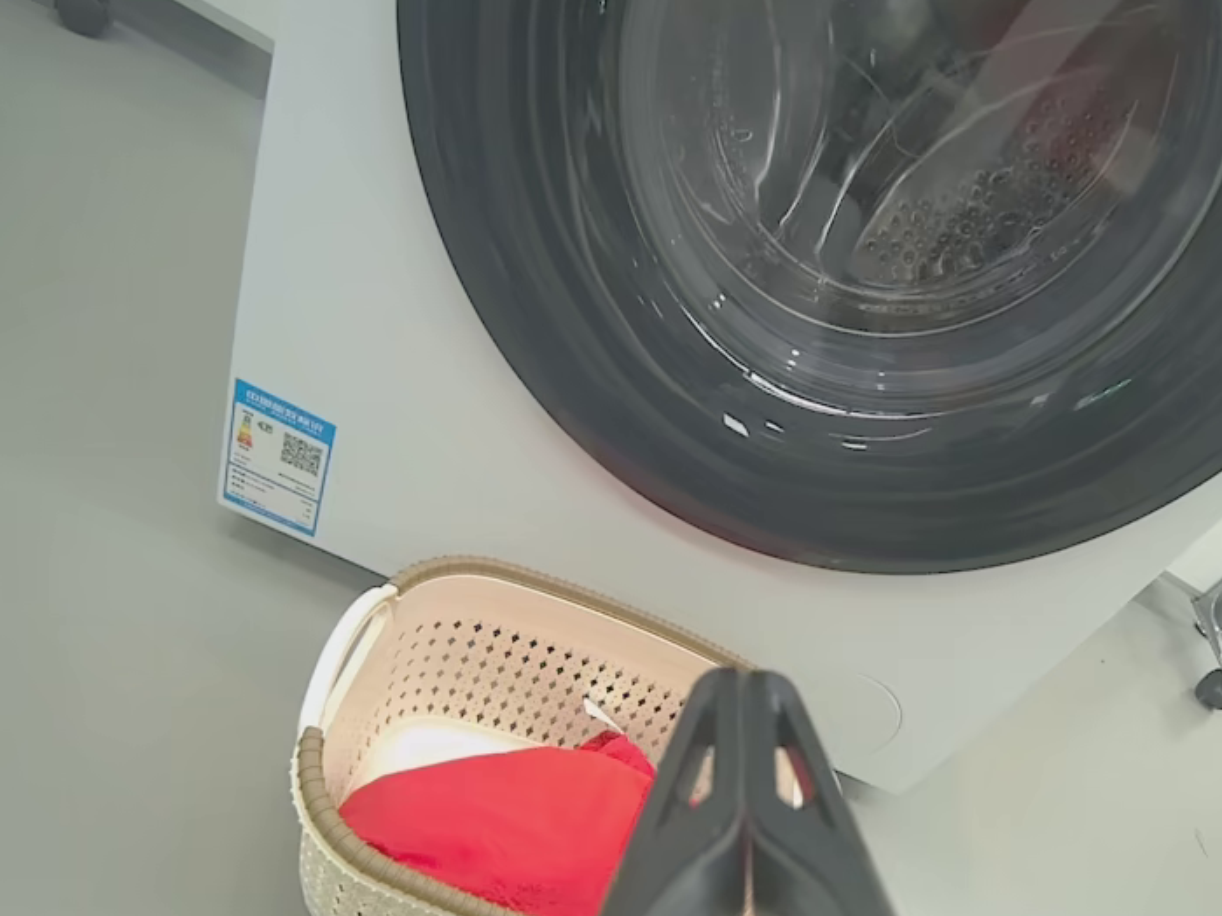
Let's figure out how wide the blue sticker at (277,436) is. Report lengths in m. 0.067 m
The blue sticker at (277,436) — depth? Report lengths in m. 0.531 m
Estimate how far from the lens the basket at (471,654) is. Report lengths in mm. 529 mm
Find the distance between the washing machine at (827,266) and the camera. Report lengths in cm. 46.5 cm
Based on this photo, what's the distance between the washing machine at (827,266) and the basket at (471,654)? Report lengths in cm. 31.3 cm
